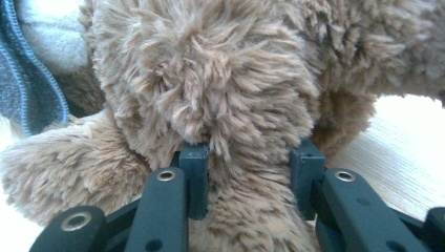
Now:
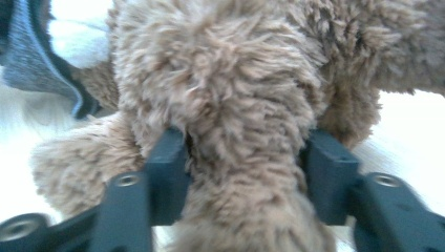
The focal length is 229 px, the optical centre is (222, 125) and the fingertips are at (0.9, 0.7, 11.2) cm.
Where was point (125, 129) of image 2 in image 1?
[110, 130]
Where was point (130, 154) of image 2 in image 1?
[115, 157]
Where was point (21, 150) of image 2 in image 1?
out of view
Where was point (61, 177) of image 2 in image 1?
[35, 184]
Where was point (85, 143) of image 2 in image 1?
[64, 145]
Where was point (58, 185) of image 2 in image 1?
[31, 193]
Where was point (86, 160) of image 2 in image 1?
[65, 164]
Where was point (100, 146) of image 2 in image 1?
[81, 148]
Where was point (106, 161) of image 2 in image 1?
[88, 164]
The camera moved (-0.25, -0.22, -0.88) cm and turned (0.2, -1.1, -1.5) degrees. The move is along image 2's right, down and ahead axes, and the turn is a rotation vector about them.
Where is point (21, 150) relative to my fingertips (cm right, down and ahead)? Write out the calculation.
Match in image 1: out of view, so can't triangulate
Estimated depth ≈ 18.9 cm
Right of the camera = (x - centre x) * depth / focal length = (21 - 222) * 18.9 / 229 = -16.6 cm
Down from the camera = (y - centre y) * depth / focal length = (150 - 125) * 18.9 / 229 = 2.1 cm
Offset = (right, down, depth) - fingertips = (-16.6, 2.1, 18.9) - (0.9, 0.7, 11.2) = (-17.5, 1.4, 7.7) cm
Between the fingers? no
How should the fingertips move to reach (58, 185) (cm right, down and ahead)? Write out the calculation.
Match in image 1: (31, 193)
Lens distortion: small
Corrected for the turn = (31, 193) rotated by (-0.2, 1.1, 1.5) degrees = (36, 188)
Disparity in x = 36 - 58 = -22 px
Pixels from centre = 36 - 222 = -186 px
Depth = (focal length * move right - pixels from centre * move ahead) / disparity = (229 * (-0.25) - (-186) * (-0.88)) / (-22) = (-57.25 - 163.68) / (-22) = -220.93 / (-22) = 10.0 cm
Right of the camera = (x - centre x) * depth / focal length = (58 - 222) * 10.0 / 229 = -7.2 cm
Down from the camera = (y - centre y) * depth / focal length = (185 - 125) * 10.0 / 229 = 2.6 cm
Offset = (right, down, depth) - fingertips = (-7.2, 2.6, 10.0) - (0.9, 0.7, 11.2) = (-8.1, 1.9, -1.2) cm
Between the fingers? no
